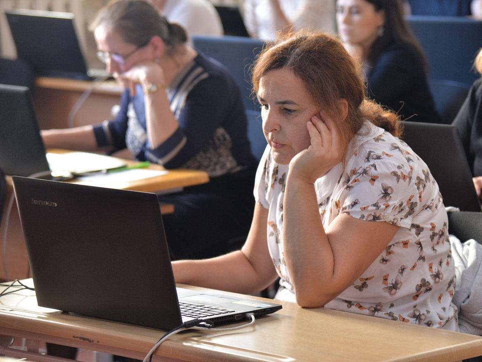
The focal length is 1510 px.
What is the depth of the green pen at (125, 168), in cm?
477.7
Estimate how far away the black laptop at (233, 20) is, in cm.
816.4
